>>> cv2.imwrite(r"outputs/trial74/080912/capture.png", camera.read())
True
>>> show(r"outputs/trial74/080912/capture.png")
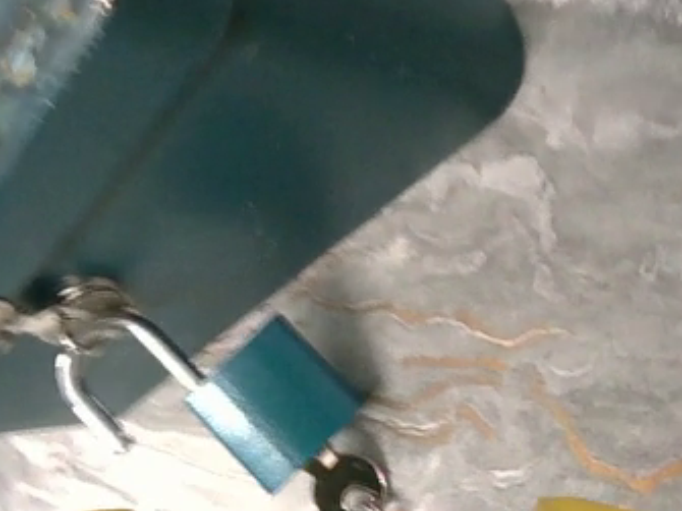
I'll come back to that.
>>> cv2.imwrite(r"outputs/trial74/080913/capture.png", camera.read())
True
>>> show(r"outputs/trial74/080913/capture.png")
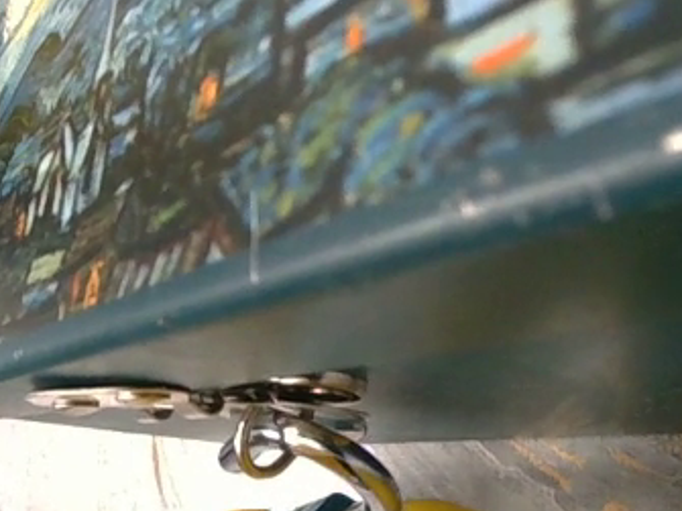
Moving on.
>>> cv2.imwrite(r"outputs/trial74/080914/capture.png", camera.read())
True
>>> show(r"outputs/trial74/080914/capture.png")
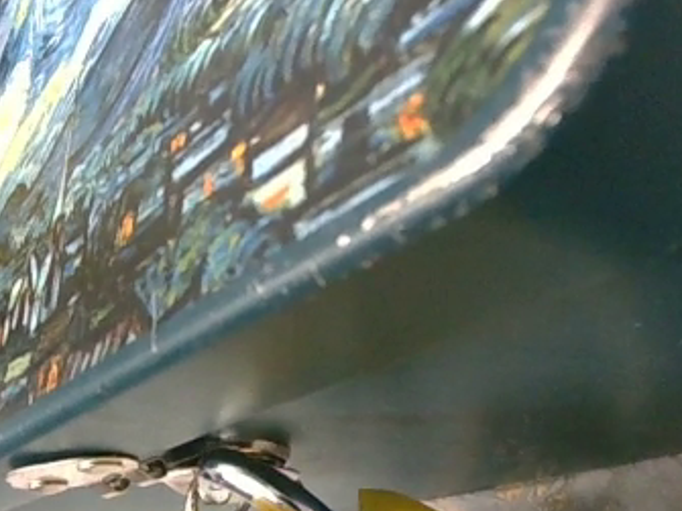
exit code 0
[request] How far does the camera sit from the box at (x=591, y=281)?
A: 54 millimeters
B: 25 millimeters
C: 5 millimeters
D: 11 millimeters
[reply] A
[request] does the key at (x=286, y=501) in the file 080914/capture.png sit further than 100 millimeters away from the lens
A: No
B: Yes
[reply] A
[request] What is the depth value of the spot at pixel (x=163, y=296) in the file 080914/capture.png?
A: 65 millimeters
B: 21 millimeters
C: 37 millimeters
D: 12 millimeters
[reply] A
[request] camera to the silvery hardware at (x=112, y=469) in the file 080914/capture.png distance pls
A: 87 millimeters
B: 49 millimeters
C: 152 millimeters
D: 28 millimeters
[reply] A
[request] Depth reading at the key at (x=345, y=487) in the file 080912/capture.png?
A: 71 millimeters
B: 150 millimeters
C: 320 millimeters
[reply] B
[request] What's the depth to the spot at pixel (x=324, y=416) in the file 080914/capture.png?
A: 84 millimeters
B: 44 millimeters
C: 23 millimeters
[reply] A
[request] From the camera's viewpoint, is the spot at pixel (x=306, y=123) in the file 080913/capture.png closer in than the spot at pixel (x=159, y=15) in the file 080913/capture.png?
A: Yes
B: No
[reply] A
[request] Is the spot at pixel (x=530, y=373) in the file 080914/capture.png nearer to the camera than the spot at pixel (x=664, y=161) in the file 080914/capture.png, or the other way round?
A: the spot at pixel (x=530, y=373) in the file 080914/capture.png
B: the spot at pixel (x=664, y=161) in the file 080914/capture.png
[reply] B
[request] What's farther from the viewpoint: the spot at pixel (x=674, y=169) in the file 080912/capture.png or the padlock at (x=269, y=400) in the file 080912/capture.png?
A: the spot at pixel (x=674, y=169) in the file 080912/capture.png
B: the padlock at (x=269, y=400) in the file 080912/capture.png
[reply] B
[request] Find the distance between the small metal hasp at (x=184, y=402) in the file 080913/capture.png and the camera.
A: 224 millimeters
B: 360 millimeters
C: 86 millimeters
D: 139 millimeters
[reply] C
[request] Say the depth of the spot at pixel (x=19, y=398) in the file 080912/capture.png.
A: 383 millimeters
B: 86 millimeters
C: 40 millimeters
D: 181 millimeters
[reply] D
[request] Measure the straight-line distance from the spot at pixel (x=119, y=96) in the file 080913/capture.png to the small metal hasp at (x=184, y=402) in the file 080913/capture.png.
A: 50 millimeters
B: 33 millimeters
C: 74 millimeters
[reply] B
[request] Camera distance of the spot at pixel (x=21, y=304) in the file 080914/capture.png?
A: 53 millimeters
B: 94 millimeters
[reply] B
